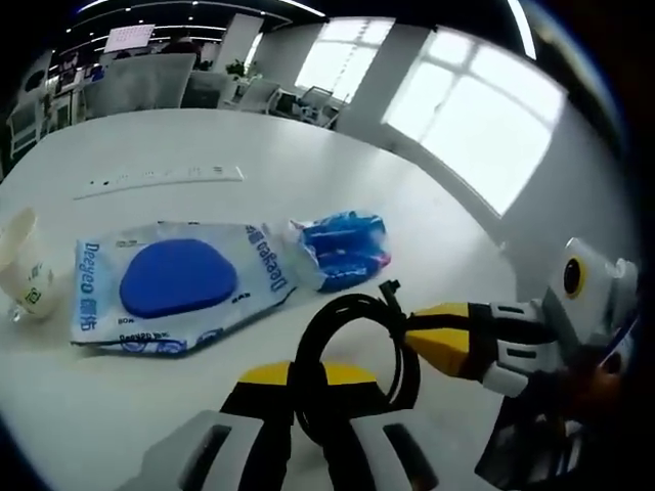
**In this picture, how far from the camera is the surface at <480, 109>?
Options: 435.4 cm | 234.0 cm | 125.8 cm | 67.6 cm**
125.8 cm

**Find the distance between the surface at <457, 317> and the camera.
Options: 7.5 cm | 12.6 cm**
12.6 cm

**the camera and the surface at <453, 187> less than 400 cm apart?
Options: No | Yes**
Yes

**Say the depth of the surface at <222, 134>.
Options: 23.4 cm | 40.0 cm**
40.0 cm

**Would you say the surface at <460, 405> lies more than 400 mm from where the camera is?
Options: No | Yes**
No

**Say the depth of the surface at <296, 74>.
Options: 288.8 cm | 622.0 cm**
288.8 cm

